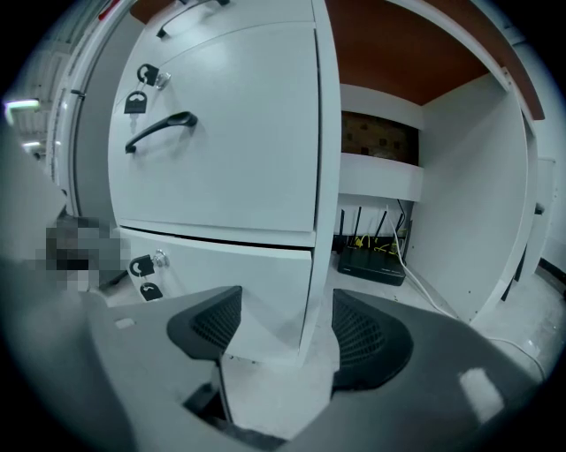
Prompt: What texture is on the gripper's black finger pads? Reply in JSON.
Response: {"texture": "ridged"}

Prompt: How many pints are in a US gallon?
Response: There are eight pints in a US gallon.

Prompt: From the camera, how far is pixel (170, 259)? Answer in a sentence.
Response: I'd say 0.121 metres.

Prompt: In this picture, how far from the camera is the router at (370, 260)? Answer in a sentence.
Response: The depth is 0.452 metres.

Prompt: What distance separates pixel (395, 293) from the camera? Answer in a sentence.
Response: Its depth is about 0.330 metres.

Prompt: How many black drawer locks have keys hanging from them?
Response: Two locks have keys hanging from them.

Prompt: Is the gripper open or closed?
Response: It's open.

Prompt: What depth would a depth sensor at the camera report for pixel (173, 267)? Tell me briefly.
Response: Looks like 0.126 metres.

